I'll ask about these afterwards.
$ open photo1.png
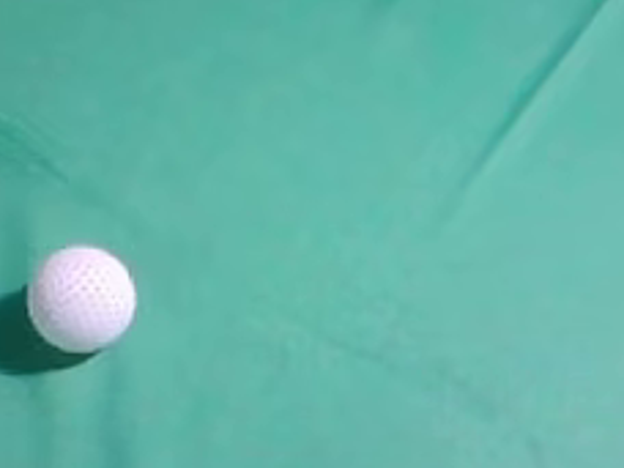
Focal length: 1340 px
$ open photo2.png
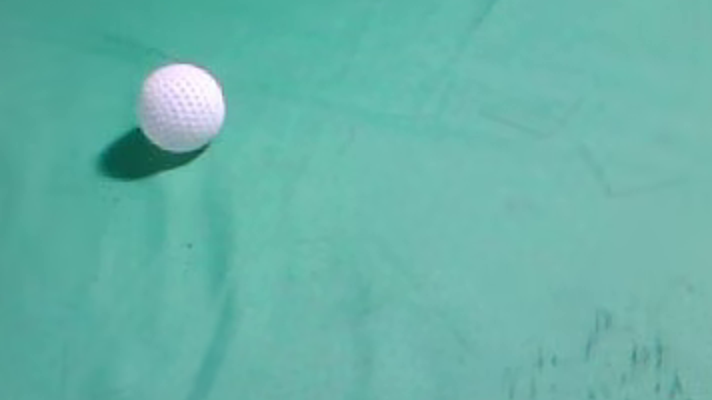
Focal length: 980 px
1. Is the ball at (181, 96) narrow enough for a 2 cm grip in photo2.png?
no
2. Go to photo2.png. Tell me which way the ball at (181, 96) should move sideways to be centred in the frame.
right
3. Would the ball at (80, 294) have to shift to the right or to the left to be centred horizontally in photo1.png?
right
